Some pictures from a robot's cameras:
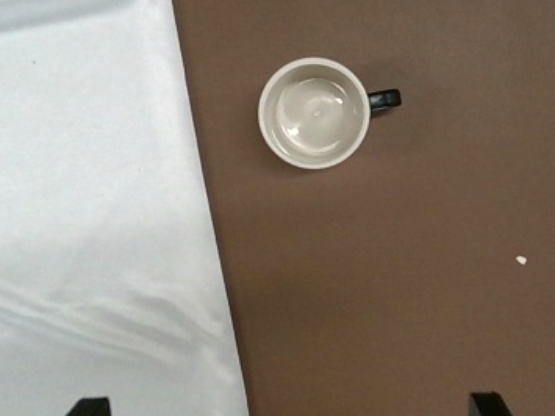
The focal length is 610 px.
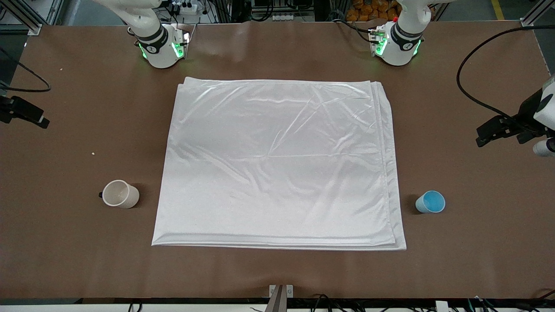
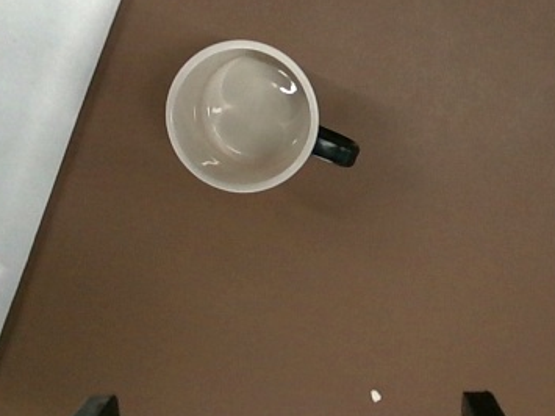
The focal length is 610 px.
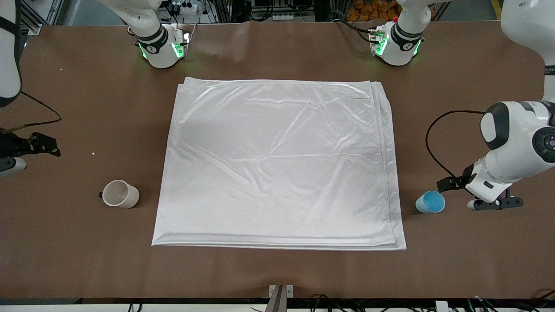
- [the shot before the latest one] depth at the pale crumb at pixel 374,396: 0.502 metres
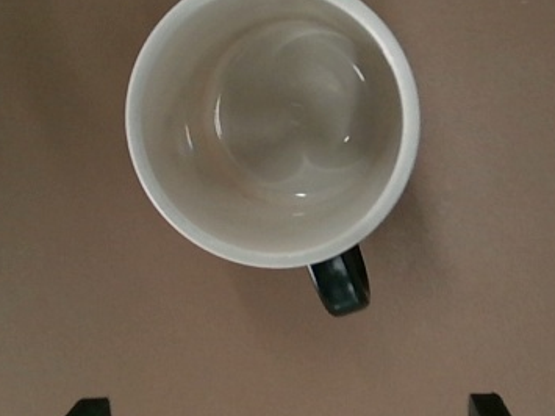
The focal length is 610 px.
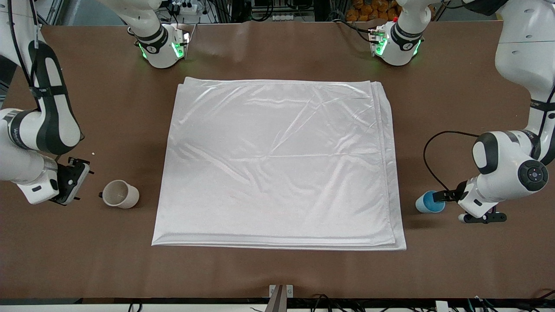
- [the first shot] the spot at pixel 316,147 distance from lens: 0.600 metres
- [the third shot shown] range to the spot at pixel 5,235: 0.497 metres
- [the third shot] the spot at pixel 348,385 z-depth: 0.502 metres
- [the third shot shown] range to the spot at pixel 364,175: 0.466 metres
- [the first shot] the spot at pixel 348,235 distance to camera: 0.612 metres
